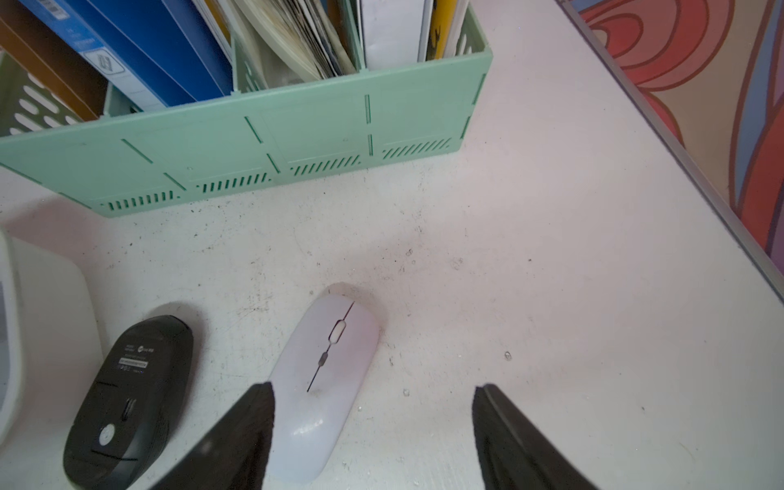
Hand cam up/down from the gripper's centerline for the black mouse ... Down.
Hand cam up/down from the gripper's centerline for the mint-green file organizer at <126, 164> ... Up.
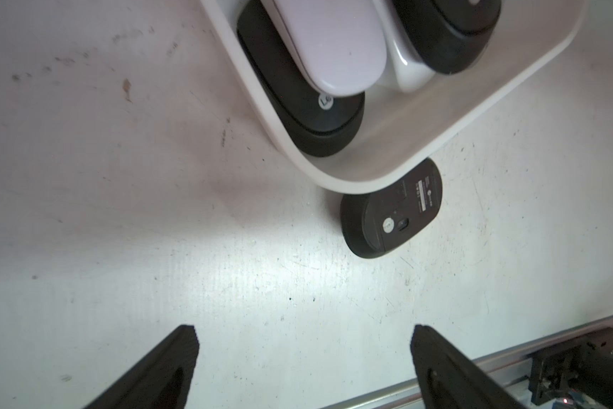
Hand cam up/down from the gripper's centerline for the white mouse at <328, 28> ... Up.
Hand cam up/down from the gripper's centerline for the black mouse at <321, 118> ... Up.
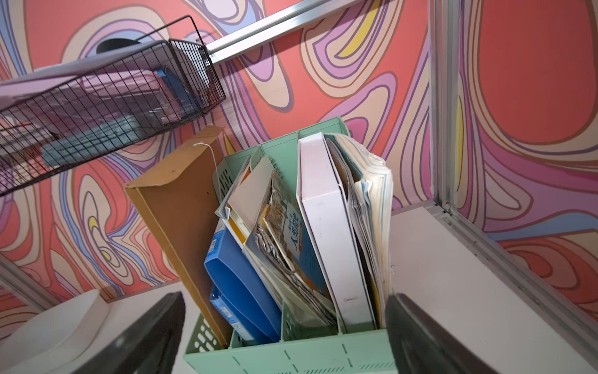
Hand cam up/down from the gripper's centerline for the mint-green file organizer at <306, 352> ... Down.
